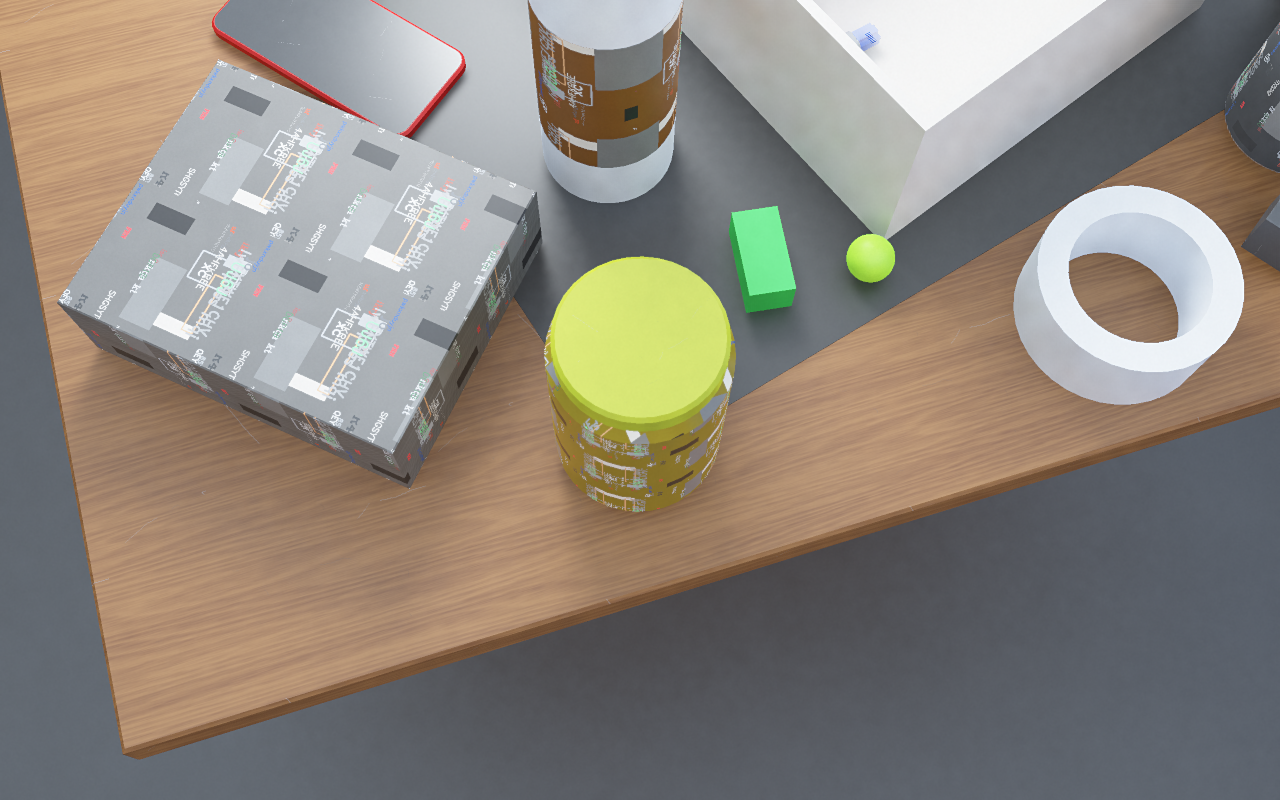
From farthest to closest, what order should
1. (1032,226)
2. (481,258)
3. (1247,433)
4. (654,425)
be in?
(1247,433), (1032,226), (481,258), (654,425)

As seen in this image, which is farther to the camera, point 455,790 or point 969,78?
point 455,790

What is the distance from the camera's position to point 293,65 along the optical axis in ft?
2.68

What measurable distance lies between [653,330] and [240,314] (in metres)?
0.22

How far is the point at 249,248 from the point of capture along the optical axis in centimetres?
71.6

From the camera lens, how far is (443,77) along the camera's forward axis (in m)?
0.81

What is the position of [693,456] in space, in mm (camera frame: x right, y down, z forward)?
(26, 27, 668)

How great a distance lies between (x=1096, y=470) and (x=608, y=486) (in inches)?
34.60

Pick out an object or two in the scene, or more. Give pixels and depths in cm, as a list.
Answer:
- phone (347, 55): 81.9 cm
- jar (639, 382): 61.3 cm

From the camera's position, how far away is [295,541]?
726 mm

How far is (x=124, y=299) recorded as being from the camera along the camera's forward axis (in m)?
0.70

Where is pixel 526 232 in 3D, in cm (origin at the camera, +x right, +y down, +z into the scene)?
(-6.1, -9.0, 74.5)

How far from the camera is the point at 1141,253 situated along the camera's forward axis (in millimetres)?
781

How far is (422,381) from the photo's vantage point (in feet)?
2.27

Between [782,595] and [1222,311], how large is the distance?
28.07 inches

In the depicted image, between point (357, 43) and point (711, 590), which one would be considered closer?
point (357, 43)

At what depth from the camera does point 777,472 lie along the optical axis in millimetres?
742

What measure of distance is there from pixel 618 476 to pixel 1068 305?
0.25 metres
